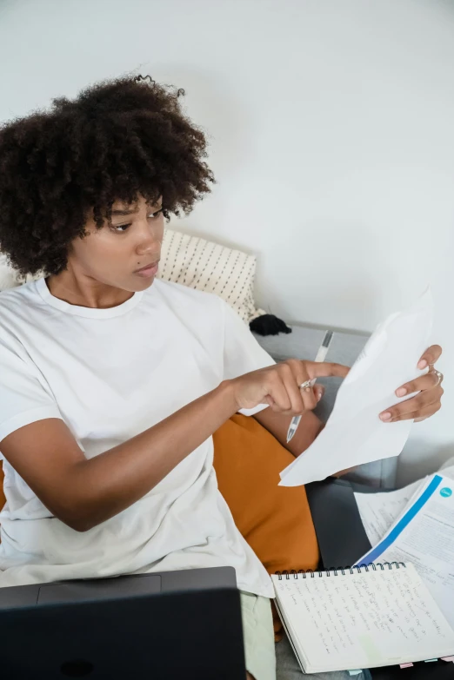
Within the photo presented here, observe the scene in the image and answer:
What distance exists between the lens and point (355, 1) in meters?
1.24

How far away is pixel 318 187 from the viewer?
1426mm

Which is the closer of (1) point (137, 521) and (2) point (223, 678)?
(2) point (223, 678)

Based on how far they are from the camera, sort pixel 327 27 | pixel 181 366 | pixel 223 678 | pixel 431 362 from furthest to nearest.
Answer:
pixel 327 27 > pixel 181 366 > pixel 431 362 > pixel 223 678

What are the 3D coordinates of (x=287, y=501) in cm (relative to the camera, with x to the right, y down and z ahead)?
(13, 34, 121)

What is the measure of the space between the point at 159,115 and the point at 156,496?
67 centimetres

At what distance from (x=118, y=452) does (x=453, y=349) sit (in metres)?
0.94

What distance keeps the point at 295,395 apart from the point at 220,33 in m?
0.99

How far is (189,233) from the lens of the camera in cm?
162

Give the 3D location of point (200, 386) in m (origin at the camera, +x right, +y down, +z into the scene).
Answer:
(-0.05, 0.09, 1.10)

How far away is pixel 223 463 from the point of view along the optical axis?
1258mm

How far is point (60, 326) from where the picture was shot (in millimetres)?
1011

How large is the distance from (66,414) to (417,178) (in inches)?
37.1

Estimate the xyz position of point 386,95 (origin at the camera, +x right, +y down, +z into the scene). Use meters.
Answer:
(0.36, -0.55, 1.29)

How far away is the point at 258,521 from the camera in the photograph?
119cm

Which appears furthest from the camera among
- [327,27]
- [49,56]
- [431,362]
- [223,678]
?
[49,56]

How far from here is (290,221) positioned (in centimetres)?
150

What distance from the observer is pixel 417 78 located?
4.11 feet

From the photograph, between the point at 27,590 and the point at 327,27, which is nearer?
the point at 27,590

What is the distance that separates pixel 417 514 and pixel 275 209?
2.66ft

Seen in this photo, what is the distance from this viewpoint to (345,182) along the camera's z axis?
4.58 feet

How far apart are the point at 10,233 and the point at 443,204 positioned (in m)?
0.95

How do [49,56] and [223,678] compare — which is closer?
[223,678]
